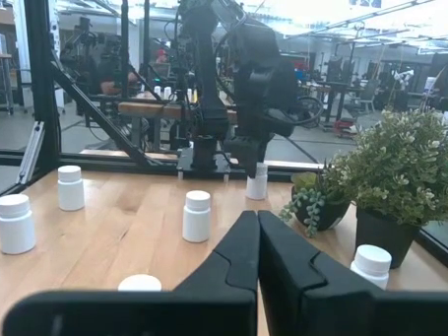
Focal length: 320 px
The displacement from the fingertips to the white bottle at pixel (373, 259) in the end-effector frame is 15.1 centimeters right, 14.8 centimeters down and 19.6 centimeters forward.
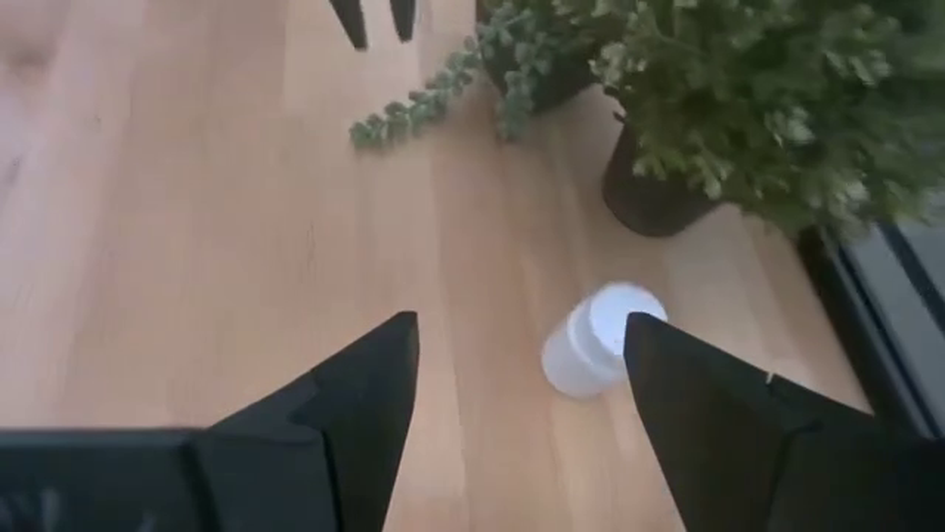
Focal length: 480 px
The displacement from the fingertips to the plant at pixel (778, 93) in the end-effector frame is 9.2 centimeters right, 5.4 centimeters up and 7.4 centimeters forward.
